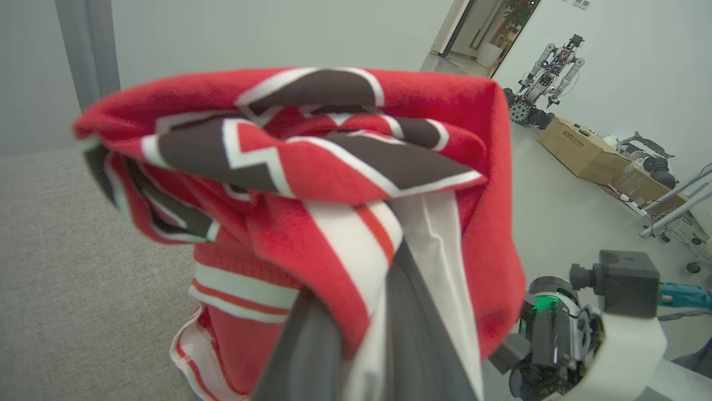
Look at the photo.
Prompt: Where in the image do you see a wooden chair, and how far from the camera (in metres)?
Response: Not in view

